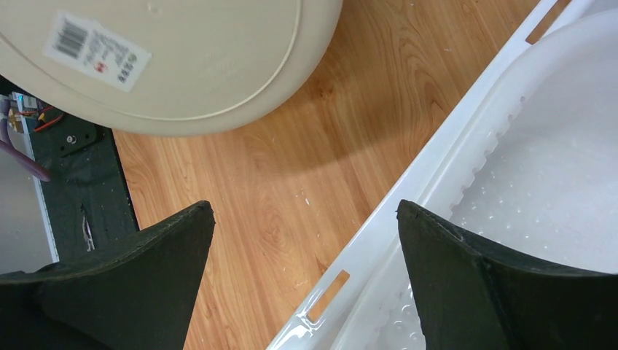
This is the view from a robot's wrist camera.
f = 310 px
- the spot at 272,309 or the spot at 300,40 nearer to camera
[A] the spot at 272,309
[B] the spot at 300,40
- B
- Can you see whether the spot at 472,43 or the spot at 184,124 is farther from the camera?
[A] the spot at 184,124
[B] the spot at 472,43
- B
- Looking at this photo, what's the depth of the spot at 127,267?
[A] 5.2 inches
[B] 8.6 inches
[C] 3.1 inches
[D] 14.3 inches
- C
- Roughly how far is the spot at 127,267 from the spot at 300,40 in the actual scene?
[A] 5.5 inches
[B] 11.6 inches
[C] 51.1 inches
[D] 24.4 inches
- A
- What's the distance from my viewpoint to the spot at 310,222?
[A] 13.5 inches
[B] 9.1 inches
[C] 6.2 inches
- A
- Camera distance of the spot at 185,185?
[A] 14.8 inches
[B] 8.9 inches
- A
